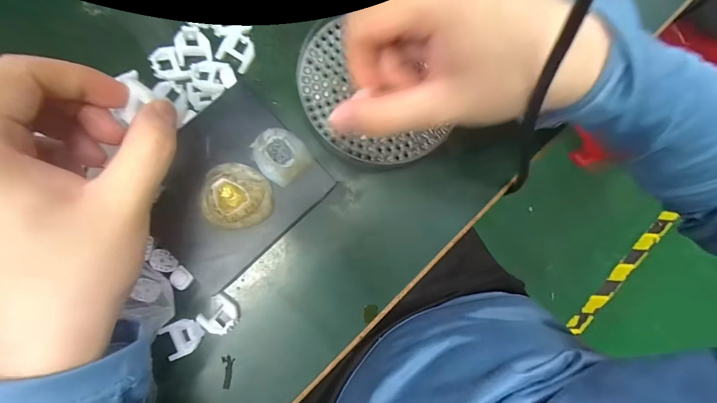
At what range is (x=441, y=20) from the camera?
0.479ft

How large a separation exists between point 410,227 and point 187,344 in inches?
10.51

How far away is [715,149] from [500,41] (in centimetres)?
17.3

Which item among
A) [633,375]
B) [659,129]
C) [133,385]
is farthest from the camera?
[633,375]

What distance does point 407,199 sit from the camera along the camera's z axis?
1.356 ft

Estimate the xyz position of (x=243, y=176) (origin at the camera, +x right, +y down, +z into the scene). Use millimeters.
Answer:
(-69, -15, 211)

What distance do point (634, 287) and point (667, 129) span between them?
3.895 ft

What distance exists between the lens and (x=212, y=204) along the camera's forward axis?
0.660ft

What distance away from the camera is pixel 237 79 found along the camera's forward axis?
23.7 centimetres

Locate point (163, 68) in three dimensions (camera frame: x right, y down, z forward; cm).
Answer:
(-13.0, -8.8, 23.2)

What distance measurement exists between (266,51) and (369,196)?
0.643 feet

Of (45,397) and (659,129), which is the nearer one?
(45,397)

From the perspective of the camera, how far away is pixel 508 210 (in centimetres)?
108.5

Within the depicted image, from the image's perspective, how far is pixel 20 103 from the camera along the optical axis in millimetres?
136

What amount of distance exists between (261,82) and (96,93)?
102 mm

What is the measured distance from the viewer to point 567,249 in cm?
110.7

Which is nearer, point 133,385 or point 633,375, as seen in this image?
point 133,385

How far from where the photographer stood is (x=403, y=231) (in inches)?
16.33

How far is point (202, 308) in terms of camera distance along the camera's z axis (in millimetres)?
229

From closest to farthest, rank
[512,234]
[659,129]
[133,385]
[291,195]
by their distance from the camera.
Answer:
1. [133,385]
2. [659,129]
3. [291,195]
4. [512,234]

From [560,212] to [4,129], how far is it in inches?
48.76

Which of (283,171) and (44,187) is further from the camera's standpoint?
(283,171)

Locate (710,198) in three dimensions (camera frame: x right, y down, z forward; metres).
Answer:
(0.252, -0.002, 0.250)
